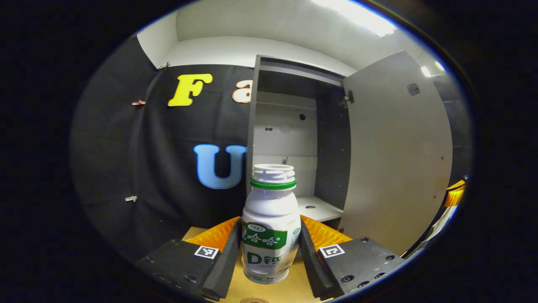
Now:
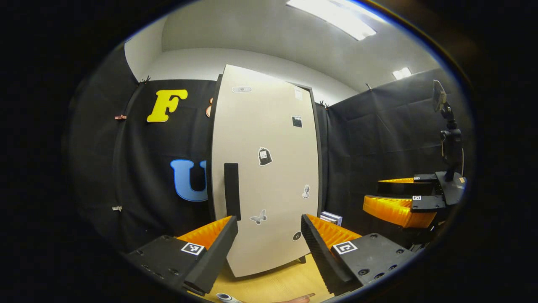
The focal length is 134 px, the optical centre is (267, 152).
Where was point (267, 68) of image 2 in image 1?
[292, 56]
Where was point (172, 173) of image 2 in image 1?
[196, 159]
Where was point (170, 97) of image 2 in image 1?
[194, 81]
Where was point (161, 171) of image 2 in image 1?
[183, 157]
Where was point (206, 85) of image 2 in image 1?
[231, 70]
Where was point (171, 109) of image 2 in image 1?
[195, 93]
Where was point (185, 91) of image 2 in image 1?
[209, 76]
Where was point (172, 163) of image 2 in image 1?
[196, 148]
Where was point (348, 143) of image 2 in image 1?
hidden
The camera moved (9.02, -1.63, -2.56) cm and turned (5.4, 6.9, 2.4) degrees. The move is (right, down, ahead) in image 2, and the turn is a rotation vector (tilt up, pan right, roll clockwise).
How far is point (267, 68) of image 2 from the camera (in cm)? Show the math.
Match in image 1: (292, 56)
Lens distortion: too large to triangulate
Depth: about 124.9 cm
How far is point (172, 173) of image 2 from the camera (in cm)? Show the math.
Match in image 1: (196, 159)
Lens distortion: too large to triangulate
Depth: about 70.1 cm
